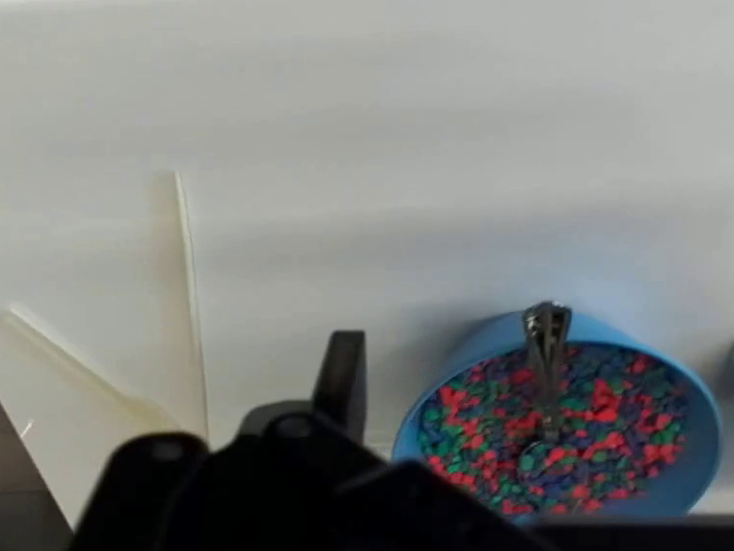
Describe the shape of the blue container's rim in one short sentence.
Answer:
The rim is round.
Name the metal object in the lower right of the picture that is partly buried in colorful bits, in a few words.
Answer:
A metal spoon or scoop.
In three-dimensional space, how far apart are the surface at (140,267) and the spot at (522,134)? (in mm) Roughly is fine. Use a full sentence.
Answer:
The straight-line distance between the surface at (140,267) and the spot at (522,134) is 214 millimeters.
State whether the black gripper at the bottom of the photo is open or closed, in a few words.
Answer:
It appears open.
What's the distance from my viewpoint to the surface at (673,18)? (in mm) Roughly is fine. Use a full sentence.
Answer:
The surface at (673,18) appears at a camera distance of 309 millimeters.
